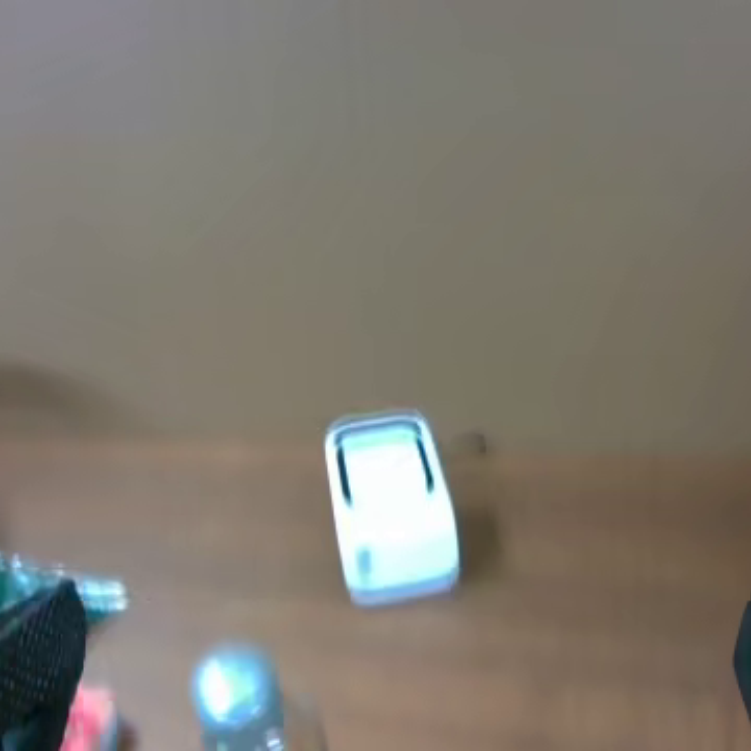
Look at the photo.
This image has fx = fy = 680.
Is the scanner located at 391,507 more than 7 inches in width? No.
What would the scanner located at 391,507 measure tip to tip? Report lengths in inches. Around 6.0 inches.
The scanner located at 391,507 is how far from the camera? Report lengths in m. Around 0.515 metres.
